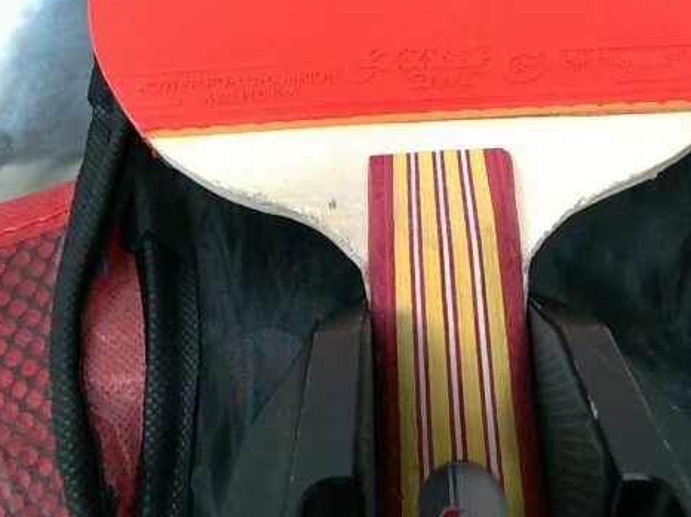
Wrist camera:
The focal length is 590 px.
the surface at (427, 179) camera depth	10cm
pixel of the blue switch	Not found
